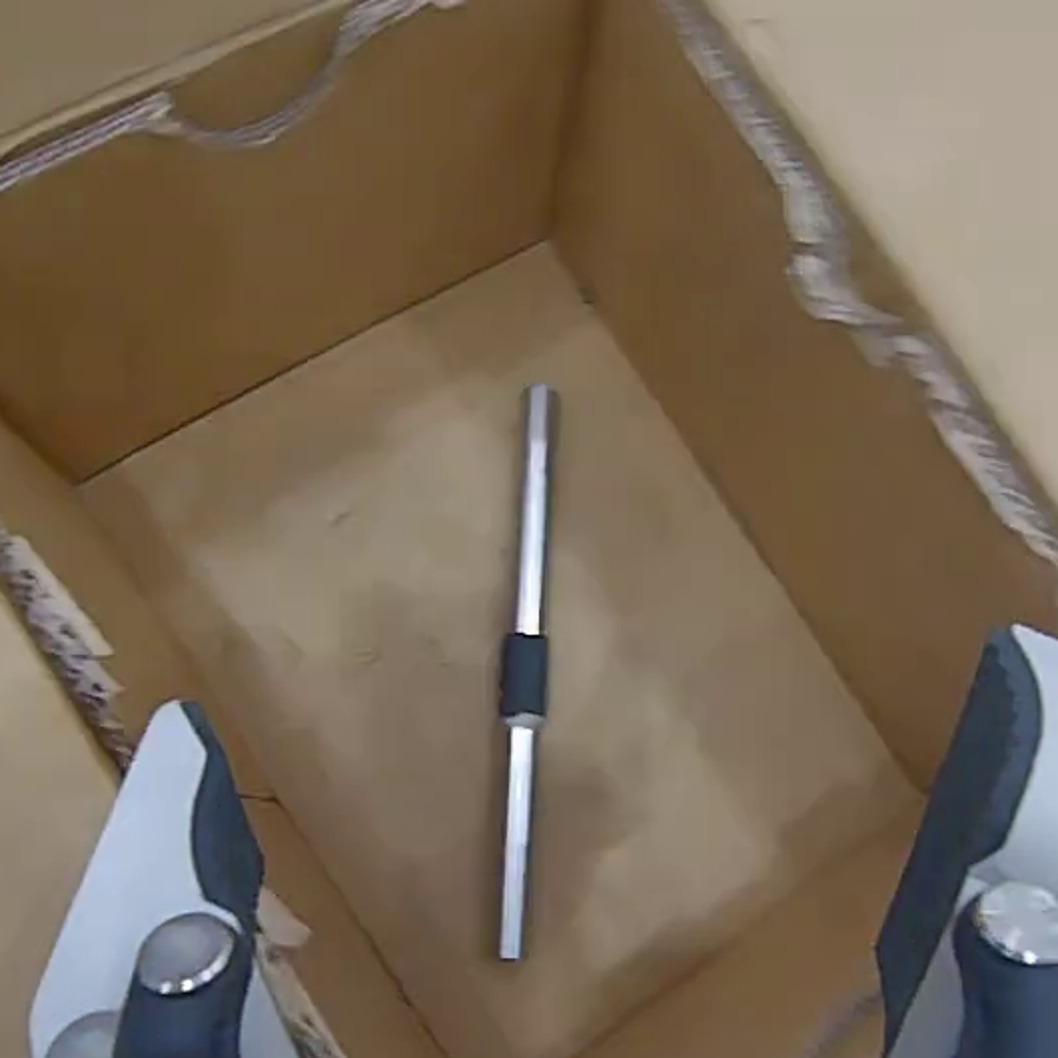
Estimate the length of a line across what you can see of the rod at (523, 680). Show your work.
Actual size ≈ 22.2 cm
Endpoints: (518, 959), (530, 386)
Apparent size = √((530 - 518)² + (959 - 386)²) = 573 px
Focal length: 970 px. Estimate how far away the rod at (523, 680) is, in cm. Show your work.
Distance from the camera = focal length · actual size / apparent size = 970 · 22.2 / 573 = 37.6 cm
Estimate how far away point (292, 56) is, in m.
0.248
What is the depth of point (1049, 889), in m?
0.086
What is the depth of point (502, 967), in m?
0.368
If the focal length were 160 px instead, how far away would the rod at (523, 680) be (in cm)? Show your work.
Distance from the camera = focal length · actual size / apparent size = 160 · 22.2 / 573 = 6.2 cm
